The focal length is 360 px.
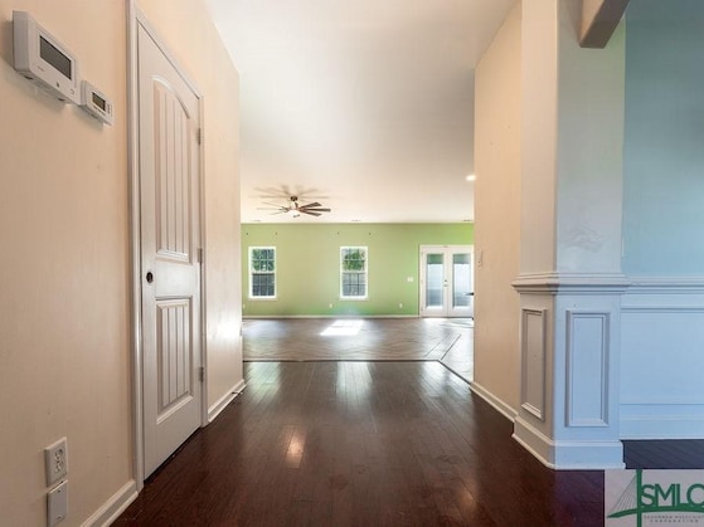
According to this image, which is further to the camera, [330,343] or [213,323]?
[330,343]

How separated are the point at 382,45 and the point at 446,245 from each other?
25.9 ft

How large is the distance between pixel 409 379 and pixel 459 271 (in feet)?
23.7

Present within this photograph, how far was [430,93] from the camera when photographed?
3392mm

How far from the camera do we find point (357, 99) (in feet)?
11.3

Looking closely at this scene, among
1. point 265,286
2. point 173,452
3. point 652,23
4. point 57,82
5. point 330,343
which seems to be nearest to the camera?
point 57,82

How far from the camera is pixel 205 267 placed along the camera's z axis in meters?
2.28

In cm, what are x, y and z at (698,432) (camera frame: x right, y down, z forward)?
(199, 97, 217)

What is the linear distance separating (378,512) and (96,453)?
108cm

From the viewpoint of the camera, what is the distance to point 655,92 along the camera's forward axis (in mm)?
2189

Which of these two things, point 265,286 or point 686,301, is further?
point 265,286

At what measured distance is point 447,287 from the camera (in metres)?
10.1

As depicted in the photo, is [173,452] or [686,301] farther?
[686,301]

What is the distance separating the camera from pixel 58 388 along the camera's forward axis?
1.11m

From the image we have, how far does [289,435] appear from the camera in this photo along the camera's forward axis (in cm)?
212

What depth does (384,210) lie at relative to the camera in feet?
28.0

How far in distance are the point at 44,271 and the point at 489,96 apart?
2.93 meters

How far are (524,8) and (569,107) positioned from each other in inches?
29.6

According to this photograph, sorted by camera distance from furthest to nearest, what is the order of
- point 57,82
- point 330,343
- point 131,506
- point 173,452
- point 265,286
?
1. point 265,286
2. point 330,343
3. point 173,452
4. point 131,506
5. point 57,82

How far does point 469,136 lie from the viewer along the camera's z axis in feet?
14.3

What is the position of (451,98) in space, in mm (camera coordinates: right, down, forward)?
(941, -1573, 3500)

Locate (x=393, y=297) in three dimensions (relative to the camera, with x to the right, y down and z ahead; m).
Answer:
(1.12, 0.94, 10.02)

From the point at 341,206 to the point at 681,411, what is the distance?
21.7 ft
